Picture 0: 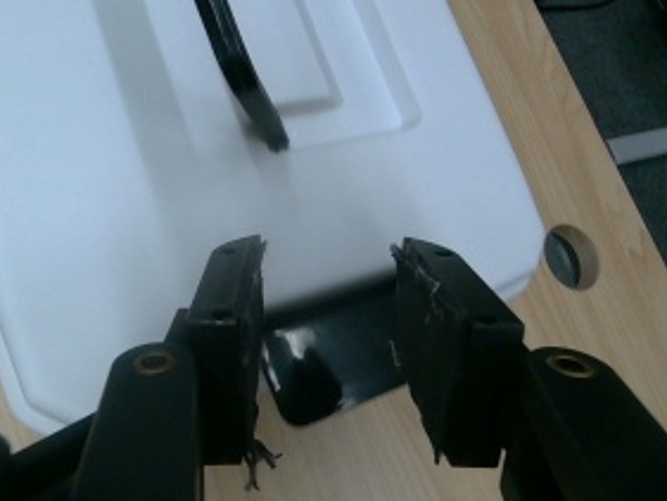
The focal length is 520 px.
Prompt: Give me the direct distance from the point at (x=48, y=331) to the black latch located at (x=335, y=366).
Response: 0.077 metres

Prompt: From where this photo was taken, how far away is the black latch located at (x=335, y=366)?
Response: 0.138 metres

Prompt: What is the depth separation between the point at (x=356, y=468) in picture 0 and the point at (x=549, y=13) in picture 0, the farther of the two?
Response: 1.105 metres

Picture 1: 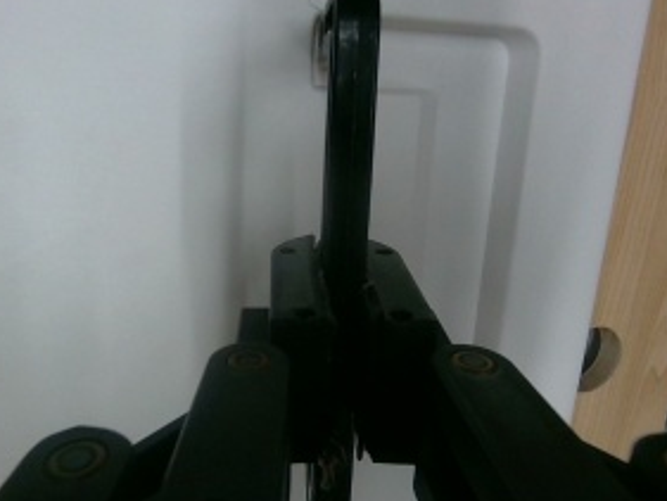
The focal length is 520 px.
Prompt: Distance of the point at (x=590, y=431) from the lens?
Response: 0.398 metres

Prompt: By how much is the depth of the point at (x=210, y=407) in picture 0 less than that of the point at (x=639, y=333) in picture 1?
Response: 0.310 metres

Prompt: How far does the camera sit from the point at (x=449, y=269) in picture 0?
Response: 0.094 metres

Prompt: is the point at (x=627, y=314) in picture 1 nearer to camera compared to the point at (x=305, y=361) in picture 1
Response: no

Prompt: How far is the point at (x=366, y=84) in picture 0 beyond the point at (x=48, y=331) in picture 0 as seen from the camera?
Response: 0.065 metres

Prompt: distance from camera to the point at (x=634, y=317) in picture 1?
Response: 0.380 metres

